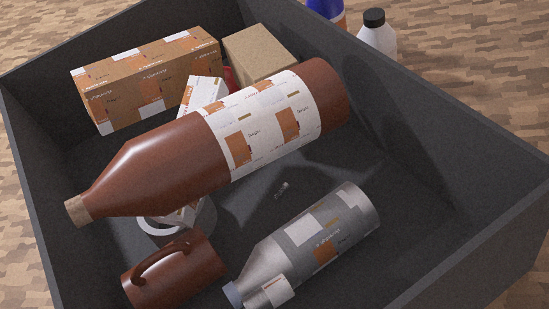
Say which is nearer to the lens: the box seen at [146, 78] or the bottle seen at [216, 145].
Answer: the bottle
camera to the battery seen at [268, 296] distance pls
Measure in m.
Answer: roughly 0.450m
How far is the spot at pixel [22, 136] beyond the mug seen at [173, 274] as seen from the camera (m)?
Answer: roughly 0.091m
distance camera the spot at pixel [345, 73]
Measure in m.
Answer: roughly 0.582m
